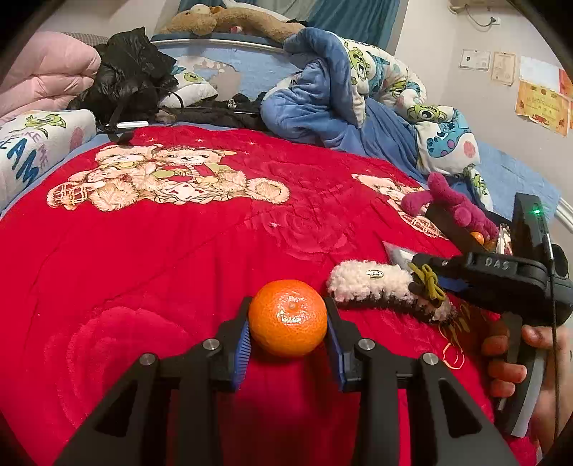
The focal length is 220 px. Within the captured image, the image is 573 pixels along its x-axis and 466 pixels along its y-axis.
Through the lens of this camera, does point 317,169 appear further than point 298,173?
Yes

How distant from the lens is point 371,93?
80.9 cm

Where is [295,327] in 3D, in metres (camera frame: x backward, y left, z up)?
(-0.090, -0.004, -0.035)

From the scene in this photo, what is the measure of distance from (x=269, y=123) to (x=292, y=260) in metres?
0.695

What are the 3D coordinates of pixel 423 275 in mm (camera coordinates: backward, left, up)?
(-148, -108, -24)

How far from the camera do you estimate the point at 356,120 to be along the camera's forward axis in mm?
761

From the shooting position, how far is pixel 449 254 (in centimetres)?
28.2

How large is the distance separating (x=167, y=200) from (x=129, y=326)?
0.149 m

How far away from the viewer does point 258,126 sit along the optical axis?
2.676 feet

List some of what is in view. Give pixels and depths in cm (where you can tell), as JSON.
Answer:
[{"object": "red blanket", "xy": [178, 269], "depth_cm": 14.0}, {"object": "olive hair tie", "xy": [428, 283]}, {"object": "fuzzy white-and-brown clip", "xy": [379, 284], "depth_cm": 14.6}]

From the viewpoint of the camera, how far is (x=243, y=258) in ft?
0.547

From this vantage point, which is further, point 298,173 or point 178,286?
point 298,173

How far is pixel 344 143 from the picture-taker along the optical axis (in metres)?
0.755

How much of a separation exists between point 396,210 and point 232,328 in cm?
37.2

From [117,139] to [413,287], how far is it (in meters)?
0.588

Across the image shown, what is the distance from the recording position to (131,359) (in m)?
0.080

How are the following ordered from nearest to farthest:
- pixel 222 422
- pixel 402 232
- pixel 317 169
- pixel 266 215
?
pixel 222 422 < pixel 266 215 < pixel 402 232 < pixel 317 169

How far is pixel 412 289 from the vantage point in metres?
0.150
